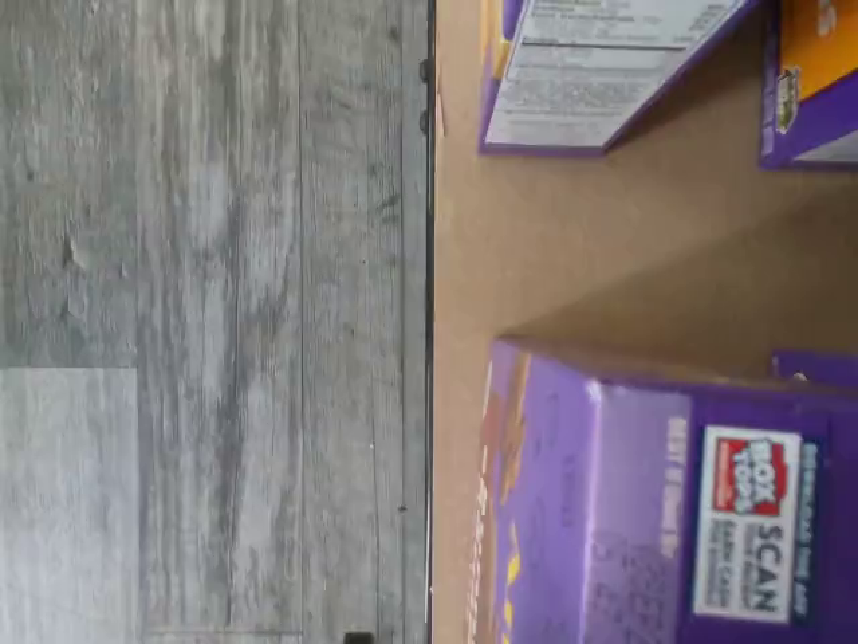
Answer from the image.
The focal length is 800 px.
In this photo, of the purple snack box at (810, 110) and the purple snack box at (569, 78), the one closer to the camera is the purple snack box at (569, 78).
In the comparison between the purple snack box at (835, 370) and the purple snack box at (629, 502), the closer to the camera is the purple snack box at (629, 502).
